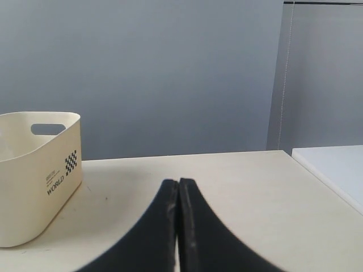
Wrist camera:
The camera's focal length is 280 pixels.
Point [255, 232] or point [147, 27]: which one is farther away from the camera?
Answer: Point [147, 27] sits farther back.
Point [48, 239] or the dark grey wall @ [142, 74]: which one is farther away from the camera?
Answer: The dark grey wall @ [142, 74] sits farther back.
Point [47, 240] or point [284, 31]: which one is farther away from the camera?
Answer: Point [284, 31] sits farther back.
